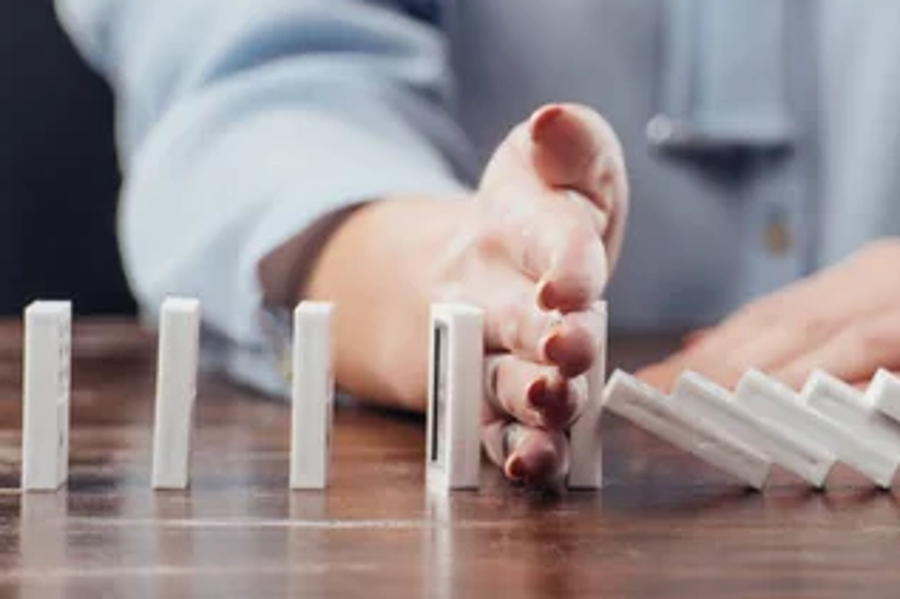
the domino at (x=46, y=396) depth (from camera) ... 92.6 cm.
camera depth of pixel (x=481, y=435) ... 94.5 cm.
estimated depth of pixel (x=305, y=217) ... 118.9 cm.
